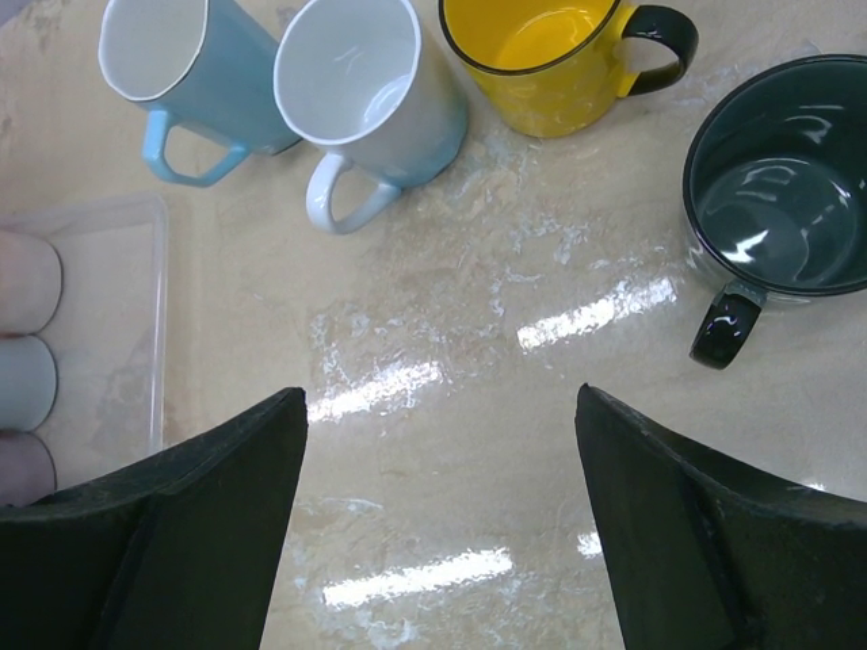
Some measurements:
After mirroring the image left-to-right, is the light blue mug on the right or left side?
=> right
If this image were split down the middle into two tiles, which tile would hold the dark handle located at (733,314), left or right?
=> right
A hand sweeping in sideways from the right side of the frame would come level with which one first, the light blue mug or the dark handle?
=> the dark handle
